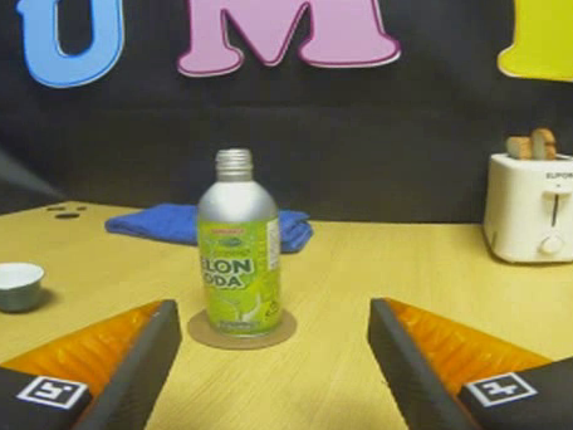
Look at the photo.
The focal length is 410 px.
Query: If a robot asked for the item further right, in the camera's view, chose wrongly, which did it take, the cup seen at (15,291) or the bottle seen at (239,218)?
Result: the cup
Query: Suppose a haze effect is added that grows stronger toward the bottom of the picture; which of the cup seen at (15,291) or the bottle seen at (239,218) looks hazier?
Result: the cup
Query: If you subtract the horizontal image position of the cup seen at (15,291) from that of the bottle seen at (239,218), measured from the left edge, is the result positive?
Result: yes
